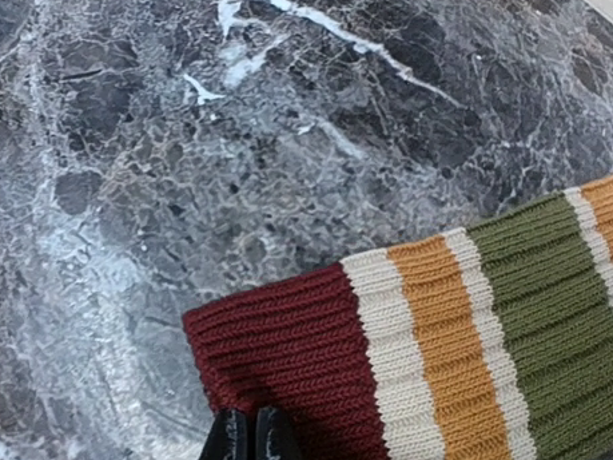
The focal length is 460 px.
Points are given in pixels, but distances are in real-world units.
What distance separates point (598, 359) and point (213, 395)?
95 mm

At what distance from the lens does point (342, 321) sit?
0.344 ft

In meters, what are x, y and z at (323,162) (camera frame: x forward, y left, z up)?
(0.126, -0.005, 0.019)

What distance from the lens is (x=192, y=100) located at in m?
0.137

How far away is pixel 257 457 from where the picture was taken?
76 millimetres

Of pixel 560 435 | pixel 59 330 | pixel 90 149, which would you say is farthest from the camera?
pixel 90 149

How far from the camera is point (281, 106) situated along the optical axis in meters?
0.134

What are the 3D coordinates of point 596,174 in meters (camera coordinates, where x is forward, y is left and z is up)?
(0.119, -0.088, 0.015)

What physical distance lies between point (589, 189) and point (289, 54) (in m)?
0.102

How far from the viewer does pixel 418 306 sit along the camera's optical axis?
0.344ft

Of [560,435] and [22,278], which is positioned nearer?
[560,435]

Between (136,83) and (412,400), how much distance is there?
128 mm

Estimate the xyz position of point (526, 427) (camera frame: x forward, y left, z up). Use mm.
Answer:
(91, -51, -45)

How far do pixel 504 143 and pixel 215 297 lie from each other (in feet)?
0.302

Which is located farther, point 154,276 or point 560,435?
point 154,276

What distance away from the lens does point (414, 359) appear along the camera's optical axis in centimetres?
10.0

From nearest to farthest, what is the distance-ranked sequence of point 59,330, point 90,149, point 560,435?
point 560,435 < point 59,330 < point 90,149

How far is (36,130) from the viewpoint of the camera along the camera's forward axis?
0.457 ft

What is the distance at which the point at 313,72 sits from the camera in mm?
138

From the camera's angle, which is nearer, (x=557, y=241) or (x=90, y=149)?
(x=557, y=241)

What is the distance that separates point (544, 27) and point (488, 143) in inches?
2.33

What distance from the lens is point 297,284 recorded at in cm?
11.0

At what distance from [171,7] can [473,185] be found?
0.412 ft
